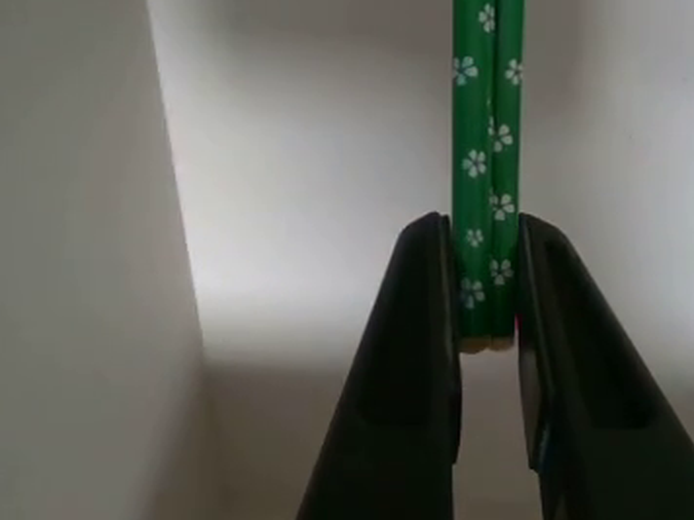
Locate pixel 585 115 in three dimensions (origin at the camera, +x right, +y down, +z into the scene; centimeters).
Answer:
(6.6, -4.0, 16.8)

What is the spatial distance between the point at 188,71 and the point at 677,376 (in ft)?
0.584

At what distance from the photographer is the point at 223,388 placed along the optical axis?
0.227 meters

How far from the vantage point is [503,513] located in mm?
222

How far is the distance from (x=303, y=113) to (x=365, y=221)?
0.120 ft

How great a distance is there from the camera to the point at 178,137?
191 millimetres

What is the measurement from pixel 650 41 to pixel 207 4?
0.118 meters

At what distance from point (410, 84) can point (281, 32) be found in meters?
0.037

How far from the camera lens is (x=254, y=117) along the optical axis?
0.610 feet

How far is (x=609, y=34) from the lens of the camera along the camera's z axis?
0.158 meters

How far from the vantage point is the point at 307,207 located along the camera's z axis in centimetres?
19.5

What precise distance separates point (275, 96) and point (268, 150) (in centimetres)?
1.6

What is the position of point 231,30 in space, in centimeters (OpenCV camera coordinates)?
(-3.1, -6.2, 17.7)

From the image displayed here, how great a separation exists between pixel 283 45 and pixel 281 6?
0.033ft

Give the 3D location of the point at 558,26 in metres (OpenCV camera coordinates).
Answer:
(0.055, -0.061, 0.159)

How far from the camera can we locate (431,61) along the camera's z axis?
0.561 feet

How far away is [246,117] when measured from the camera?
186 millimetres

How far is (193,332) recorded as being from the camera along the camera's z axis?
20.9 cm
